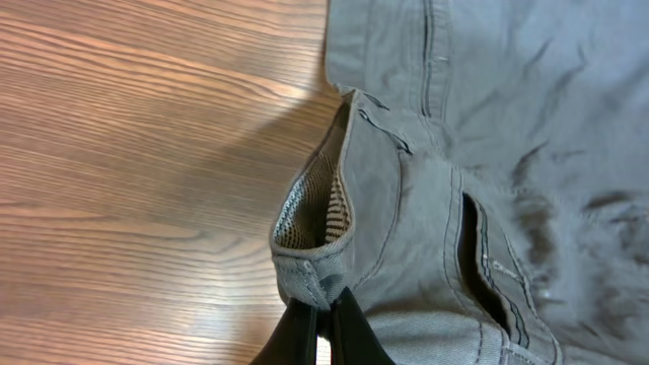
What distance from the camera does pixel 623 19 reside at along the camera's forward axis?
0.34 meters

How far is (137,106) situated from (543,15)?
0.40m

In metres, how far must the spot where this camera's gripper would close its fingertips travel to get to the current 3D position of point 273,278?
0.27

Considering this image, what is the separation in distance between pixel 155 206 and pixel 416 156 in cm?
25.7

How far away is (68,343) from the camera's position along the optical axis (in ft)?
1.10

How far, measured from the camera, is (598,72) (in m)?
0.34

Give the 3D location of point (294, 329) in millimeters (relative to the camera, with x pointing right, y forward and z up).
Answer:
(-6, 66, -29)

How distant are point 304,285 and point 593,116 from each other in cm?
40.8

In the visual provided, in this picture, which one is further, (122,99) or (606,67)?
(606,67)

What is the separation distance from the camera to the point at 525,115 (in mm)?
340

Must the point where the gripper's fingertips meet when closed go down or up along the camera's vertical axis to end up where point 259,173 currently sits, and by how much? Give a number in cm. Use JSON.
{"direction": "up", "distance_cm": 4.3}

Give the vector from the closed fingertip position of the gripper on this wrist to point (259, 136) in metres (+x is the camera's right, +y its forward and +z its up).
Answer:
(-0.065, 0.229, 0.080)

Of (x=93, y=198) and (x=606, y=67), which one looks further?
(x=606, y=67)

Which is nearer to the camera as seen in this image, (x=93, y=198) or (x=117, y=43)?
(x=117, y=43)

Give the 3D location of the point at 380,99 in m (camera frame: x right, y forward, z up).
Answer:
(0.052, 0.314, 0.079)

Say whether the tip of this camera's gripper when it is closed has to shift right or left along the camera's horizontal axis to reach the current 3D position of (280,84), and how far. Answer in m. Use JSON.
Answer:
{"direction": "left", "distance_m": 0.043}

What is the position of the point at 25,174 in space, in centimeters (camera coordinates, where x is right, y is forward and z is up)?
(-27.7, 30.1, 0.8)

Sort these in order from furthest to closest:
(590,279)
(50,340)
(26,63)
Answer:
(590,279), (50,340), (26,63)

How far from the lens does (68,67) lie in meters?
0.29

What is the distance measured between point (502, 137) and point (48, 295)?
1.593ft

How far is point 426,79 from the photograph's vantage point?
318mm

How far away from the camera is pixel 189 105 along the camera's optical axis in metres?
0.31

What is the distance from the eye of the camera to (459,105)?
1.072 feet

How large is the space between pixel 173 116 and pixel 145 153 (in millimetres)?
45

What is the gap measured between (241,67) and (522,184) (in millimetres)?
311

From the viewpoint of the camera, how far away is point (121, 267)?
0.33 m

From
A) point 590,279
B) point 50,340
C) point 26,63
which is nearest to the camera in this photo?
point 26,63
